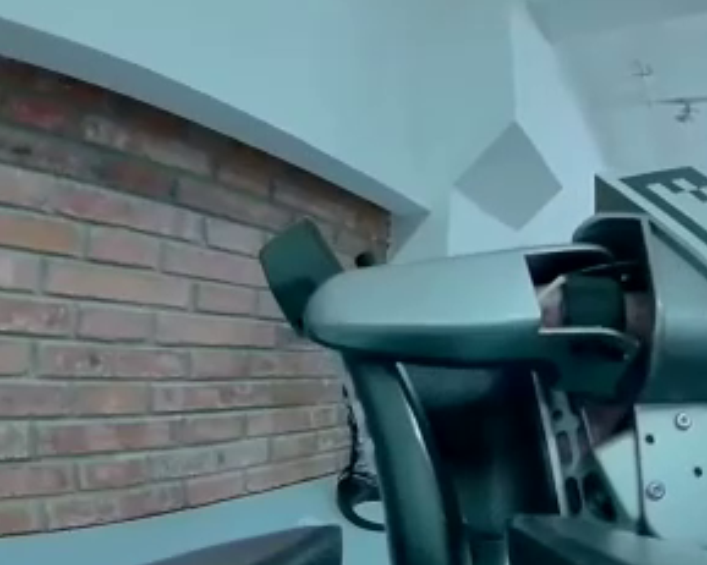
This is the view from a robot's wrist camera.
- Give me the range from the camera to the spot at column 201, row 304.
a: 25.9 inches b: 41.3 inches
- a
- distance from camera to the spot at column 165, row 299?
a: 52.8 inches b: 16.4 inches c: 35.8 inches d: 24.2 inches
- d
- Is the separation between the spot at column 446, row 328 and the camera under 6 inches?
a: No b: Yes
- b
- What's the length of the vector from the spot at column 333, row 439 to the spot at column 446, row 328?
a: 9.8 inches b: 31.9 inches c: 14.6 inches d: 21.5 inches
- b
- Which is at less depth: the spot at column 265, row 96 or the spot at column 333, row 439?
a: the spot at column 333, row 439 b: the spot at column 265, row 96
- b
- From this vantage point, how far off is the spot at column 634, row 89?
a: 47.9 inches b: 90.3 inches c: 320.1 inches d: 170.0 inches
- b
